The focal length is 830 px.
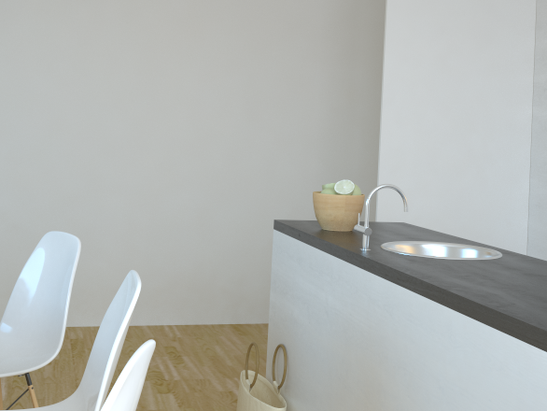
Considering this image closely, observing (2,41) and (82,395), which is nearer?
(82,395)

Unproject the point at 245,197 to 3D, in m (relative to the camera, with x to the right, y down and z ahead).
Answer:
(-0.20, -0.06, 5.81)

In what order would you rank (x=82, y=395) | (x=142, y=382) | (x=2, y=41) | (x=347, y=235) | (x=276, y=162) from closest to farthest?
(x=142, y=382)
(x=82, y=395)
(x=347, y=235)
(x=2, y=41)
(x=276, y=162)

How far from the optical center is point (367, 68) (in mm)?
5957

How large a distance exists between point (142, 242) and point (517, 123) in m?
2.57

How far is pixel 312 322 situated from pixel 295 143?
297 cm

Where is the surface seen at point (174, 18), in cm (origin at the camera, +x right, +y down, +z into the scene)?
(-68, -127, 555)

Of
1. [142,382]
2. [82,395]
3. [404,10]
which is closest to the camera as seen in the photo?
[142,382]

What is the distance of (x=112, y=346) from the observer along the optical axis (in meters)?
2.41

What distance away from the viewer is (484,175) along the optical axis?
15.7ft

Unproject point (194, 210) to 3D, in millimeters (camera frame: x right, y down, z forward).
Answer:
(-538, 30, 5721)

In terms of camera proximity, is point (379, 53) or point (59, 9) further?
point (379, 53)

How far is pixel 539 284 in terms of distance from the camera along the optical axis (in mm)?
2182

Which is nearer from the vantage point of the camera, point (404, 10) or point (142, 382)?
point (142, 382)

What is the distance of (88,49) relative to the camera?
5428mm

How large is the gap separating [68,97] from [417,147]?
7.64 feet

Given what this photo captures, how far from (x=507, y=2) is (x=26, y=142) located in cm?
314

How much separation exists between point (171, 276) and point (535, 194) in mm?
2457

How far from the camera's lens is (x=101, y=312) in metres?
5.62

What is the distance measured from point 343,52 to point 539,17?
1.57m

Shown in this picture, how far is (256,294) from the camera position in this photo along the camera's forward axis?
5.89 m

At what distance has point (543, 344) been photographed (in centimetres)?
164

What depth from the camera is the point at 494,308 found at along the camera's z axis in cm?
183
